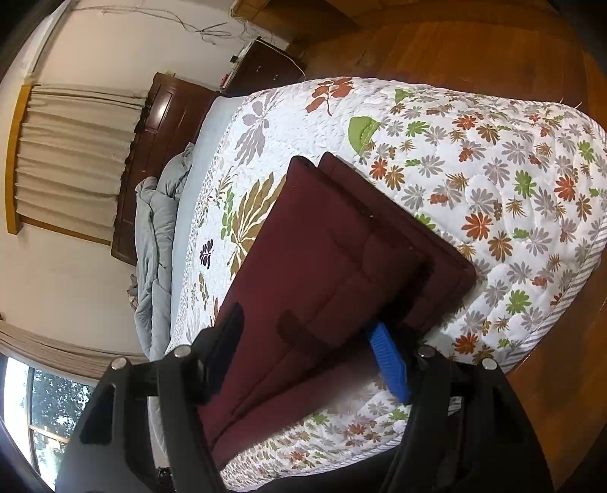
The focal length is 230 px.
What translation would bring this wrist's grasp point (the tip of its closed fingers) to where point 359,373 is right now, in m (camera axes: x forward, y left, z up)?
(0.001, -0.035, -0.042)

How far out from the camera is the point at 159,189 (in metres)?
1.425

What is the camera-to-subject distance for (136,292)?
2.018 metres

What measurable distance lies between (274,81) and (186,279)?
1.569 metres

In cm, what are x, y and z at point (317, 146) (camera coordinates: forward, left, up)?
(20.1, -1.3, 9.6)

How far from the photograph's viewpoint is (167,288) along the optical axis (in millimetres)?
1230

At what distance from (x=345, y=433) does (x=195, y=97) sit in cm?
211.7

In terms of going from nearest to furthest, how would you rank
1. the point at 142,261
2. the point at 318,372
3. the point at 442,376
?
the point at 442,376 < the point at 318,372 < the point at 142,261

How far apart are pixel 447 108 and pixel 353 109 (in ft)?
0.275

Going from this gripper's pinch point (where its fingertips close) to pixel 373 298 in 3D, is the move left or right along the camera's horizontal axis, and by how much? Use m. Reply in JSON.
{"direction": "right", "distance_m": 0.031}

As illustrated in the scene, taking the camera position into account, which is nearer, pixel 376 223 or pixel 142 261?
pixel 376 223

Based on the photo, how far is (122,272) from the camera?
2.051 metres

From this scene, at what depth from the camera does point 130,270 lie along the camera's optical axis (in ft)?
6.837

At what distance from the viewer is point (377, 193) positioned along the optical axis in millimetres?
128

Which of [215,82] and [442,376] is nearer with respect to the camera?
[442,376]

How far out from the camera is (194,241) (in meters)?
0.692

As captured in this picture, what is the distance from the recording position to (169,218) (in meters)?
1.354

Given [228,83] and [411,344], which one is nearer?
[411,344]

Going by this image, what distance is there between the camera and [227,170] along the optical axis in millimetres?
469

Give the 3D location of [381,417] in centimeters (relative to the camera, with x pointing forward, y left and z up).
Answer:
(12.2, -5.4, -11.4)

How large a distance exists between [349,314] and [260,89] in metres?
1.873

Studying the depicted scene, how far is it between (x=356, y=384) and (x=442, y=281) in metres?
0.091

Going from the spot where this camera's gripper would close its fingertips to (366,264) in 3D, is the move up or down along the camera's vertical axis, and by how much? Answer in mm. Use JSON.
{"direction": "up", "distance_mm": 30}

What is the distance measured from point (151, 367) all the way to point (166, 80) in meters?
2.178

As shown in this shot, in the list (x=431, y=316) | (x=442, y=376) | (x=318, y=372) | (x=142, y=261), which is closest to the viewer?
(x=442, y=376)

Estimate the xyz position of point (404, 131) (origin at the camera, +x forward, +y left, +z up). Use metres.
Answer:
(0.125, -0.065, 0.076)

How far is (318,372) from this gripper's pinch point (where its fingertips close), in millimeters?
51
